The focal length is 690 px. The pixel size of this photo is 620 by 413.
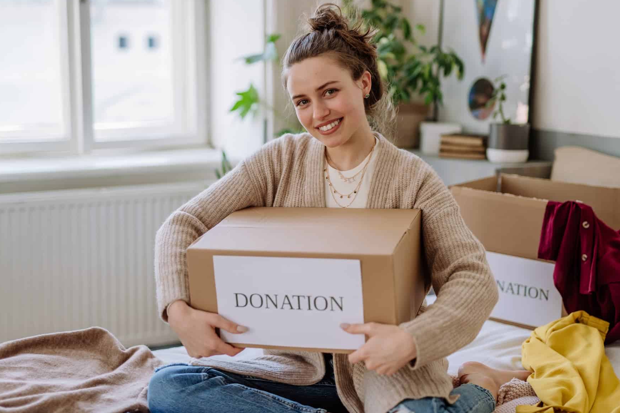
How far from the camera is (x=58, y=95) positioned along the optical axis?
9.39 feet

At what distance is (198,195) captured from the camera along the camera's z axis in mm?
1435

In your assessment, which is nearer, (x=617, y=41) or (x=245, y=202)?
(x=245, y=202)

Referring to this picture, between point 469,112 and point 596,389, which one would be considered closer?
point 596,389

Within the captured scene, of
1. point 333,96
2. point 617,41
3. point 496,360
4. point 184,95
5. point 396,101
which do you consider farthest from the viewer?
point 184,95

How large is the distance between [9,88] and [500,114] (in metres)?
1.93

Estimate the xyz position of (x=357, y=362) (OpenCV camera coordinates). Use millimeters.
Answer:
(82, 269, 1194)

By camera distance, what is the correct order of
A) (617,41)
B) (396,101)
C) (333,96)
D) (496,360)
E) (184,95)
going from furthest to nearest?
(184,95)
(396,101)
(617,41)
(496,360)
(333,96)

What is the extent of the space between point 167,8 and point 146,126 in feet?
1.72

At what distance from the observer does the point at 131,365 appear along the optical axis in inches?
59.8

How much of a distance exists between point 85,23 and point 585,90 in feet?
6.24

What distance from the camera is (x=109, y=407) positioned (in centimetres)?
132

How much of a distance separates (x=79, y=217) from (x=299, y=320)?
5.53 feet

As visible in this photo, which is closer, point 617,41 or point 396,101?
point 617,41

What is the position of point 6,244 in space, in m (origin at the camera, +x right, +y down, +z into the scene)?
(-1.07, 0.13, 2.46)

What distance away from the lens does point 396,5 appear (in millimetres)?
2989

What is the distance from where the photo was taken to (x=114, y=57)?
9.64 feet

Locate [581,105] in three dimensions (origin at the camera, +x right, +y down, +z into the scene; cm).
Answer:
(92, -34, 233)

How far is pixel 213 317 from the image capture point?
3.81 ft

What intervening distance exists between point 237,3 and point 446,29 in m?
0.87

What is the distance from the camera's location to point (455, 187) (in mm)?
2017

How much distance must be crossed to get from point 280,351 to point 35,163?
1669 mm

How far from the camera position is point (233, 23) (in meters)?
2.90
